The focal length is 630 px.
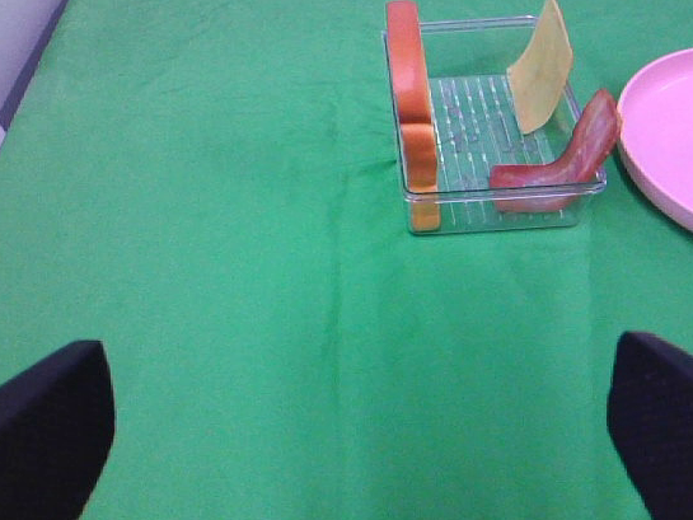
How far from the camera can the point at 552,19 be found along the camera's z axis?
45.8 cm

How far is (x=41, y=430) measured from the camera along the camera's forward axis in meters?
0.099

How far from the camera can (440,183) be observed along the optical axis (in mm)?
470

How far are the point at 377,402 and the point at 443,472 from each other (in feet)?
0.173

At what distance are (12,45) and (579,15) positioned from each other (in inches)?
21.24

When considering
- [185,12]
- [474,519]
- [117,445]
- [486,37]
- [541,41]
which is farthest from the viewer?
[185,12]

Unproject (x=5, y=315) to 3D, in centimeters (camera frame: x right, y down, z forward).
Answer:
(-22.2, 3.6, 42.2)

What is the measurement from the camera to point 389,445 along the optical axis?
36.0cm

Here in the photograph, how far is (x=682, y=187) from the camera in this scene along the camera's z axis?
45.2 cm

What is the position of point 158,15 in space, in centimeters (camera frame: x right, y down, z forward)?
(-18.7, -24.3, 61.7)

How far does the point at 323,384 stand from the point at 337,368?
0.044ft

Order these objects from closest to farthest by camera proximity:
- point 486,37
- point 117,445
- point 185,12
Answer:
point 117,445 < point 486,37 < point 185,12

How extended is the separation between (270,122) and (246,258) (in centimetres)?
13.9

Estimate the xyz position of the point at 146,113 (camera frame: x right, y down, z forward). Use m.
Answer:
(-0.170, -0.125, 0.533)

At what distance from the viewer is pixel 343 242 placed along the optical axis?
444 mm

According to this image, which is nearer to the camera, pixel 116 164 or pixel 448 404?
pixel 448 404

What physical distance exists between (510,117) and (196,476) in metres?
0.354

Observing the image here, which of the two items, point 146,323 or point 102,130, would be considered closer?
point 146,323

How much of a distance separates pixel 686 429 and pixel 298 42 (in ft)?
1.789

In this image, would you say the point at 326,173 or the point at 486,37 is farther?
the point at 486,37

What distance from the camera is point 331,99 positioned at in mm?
532

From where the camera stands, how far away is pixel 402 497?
34.4 cm

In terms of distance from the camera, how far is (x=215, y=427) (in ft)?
1.220
